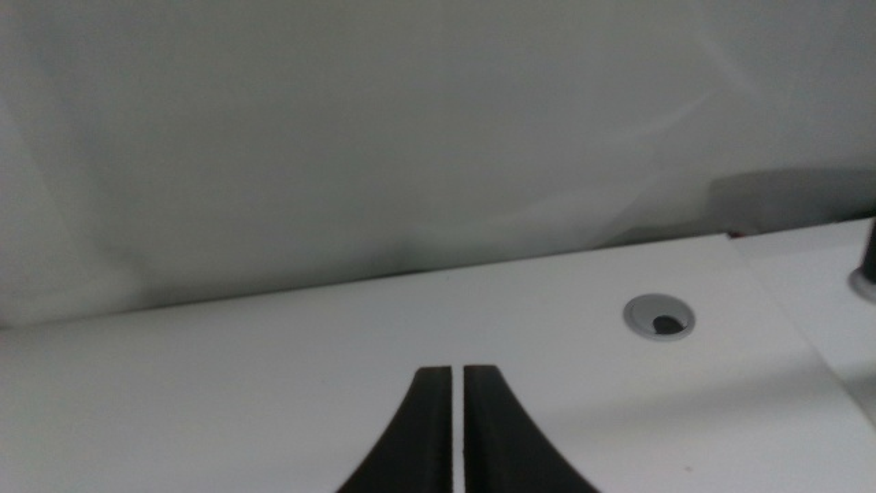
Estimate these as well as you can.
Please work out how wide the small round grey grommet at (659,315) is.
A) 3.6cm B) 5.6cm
B) 5.6cm
